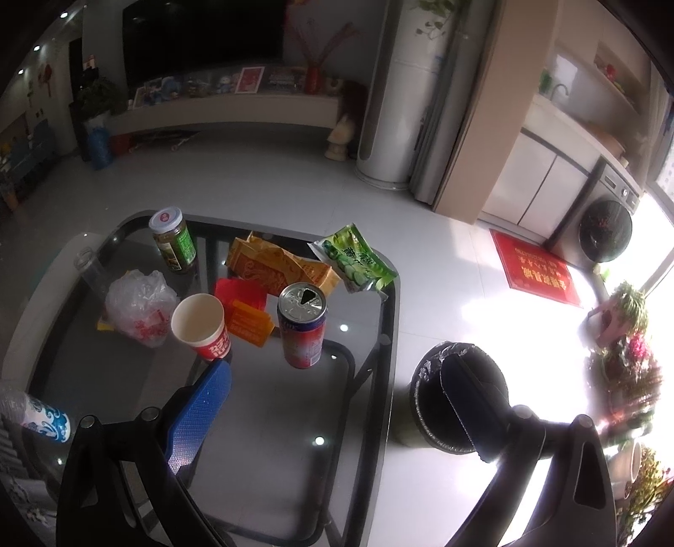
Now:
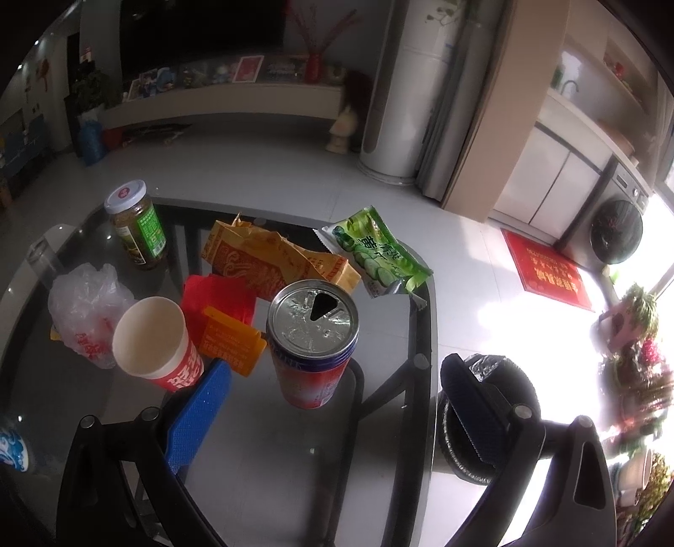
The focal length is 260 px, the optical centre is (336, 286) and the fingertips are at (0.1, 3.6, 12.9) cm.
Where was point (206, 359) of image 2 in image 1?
[232, 336]
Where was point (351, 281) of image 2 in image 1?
[333, 282]
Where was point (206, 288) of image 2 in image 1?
[232, 287]
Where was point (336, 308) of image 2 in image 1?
[314, 298]
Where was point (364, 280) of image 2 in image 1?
[344, 281]
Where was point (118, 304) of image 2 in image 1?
[167, 299]
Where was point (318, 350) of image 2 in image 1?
[304, 319]
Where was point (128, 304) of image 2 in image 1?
[176, 299]
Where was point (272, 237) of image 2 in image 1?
[278, 251]
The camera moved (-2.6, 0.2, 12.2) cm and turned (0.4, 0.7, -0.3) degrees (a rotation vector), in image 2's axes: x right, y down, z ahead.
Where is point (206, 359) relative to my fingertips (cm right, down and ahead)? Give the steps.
In image 1: (232, 336)
Lens distortion: too large to triangulate
Depth ≈ 24.0 cm
Right of the camera ≈ -13.6 cm
Down from the camera ≈ 7.6 cm
From the fingertips = (right, down, depth) - fingertips = (-13.6, 7.6, 24.0) - (0.1, 3.6, 12.9) = (-13.7, 4.0, 11.1) cm
Between the fingers? no
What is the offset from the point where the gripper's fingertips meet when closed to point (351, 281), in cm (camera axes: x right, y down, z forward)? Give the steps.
In image 1: (333, 282)
Lens distortion: small
With the camera's turn undone = (333, 282) rotated by (-0.4, -0.7, 0.3) degrees = (330, 284)
Parallax in x = 330 - 351 = -21 px
Pixels from centre = 330 - 336 = -6 px
Depth = (focal length × move right - pixels from centre × move ahead) / parallax = (260 × (-2.6) - (-6) × 12.2) / (-21) = (-676 - (-73.2)) / (-21) = -602.8 / (-21) = 28.7 cm
Right of the camera ≈ 1.8 cm
Down from the camera ≈ -0.5 cm
From the fingertips = (right, down, depth) - fingertips = (1.8, -0.5, 28.7) - (0.1, 3.6, 12.9) = (1.7, -4.1, 15.8) cm
Between the fingers? no
